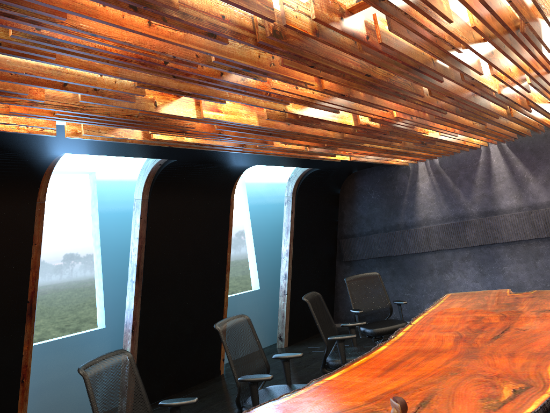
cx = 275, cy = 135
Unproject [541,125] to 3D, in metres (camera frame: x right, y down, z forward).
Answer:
(4.19, -0.16, 7.41)

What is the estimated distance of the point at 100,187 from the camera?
712cm

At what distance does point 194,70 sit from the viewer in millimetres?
3000

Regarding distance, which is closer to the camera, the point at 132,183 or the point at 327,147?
the point at 327,147

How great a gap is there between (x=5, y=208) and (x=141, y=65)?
316cm

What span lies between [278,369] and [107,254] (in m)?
3.09

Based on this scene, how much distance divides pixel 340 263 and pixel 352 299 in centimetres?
333

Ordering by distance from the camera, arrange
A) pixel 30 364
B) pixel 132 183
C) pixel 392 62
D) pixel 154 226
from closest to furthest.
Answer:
pixel 392 62 < pixel 30 364 < pixel 154 226 < pixel 132 183

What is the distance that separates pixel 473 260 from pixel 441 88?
5178mm

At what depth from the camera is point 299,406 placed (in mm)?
2864

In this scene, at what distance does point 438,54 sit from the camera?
3370 millimetres

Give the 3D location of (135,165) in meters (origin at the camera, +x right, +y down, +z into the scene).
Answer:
(-2.28, 0.49, 7.71)

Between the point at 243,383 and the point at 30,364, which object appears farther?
the point at 30,364

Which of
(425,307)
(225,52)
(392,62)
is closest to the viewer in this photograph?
(225,52)

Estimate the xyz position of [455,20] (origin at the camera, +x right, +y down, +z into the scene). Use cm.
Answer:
(121, -77, 315)

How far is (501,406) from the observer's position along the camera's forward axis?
2407 mm

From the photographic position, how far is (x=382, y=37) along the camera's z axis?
2977mm

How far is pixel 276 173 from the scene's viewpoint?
10544 mm

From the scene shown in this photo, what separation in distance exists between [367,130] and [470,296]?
2582 millimetres

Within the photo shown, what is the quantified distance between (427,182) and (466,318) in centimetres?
442

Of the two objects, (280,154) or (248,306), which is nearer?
(280,154)

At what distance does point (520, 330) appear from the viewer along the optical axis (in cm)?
387

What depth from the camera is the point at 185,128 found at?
4.22 metres
